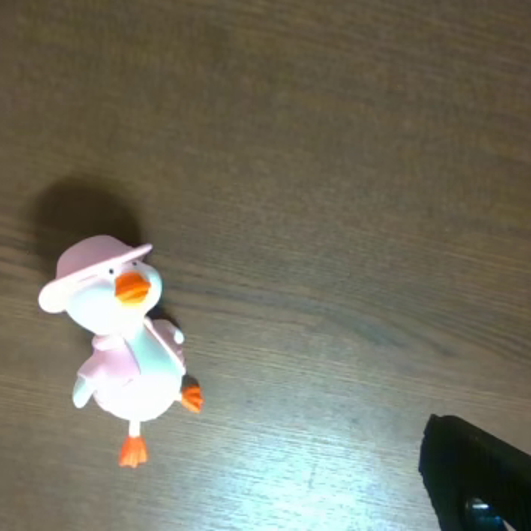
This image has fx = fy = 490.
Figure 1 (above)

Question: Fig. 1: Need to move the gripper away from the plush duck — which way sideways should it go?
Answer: Right.

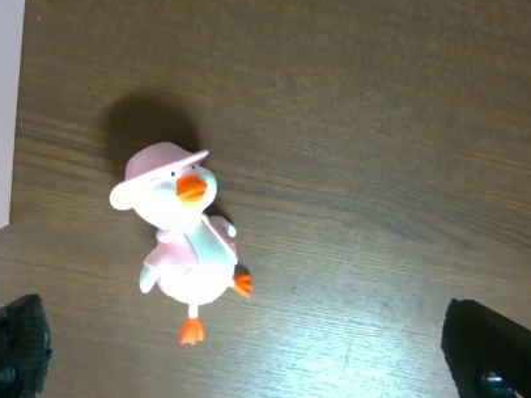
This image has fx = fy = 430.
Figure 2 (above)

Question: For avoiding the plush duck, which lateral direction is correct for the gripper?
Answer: Right.

